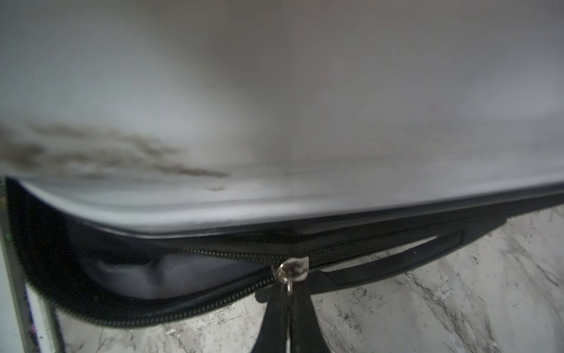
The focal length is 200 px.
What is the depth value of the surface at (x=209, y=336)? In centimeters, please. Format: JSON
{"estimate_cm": 18.2}
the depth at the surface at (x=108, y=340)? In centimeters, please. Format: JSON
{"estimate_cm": 17.2}
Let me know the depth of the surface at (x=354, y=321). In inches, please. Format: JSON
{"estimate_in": 8.0}
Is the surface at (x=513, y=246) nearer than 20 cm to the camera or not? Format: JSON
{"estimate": false}
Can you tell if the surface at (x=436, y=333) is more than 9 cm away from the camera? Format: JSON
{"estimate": true}
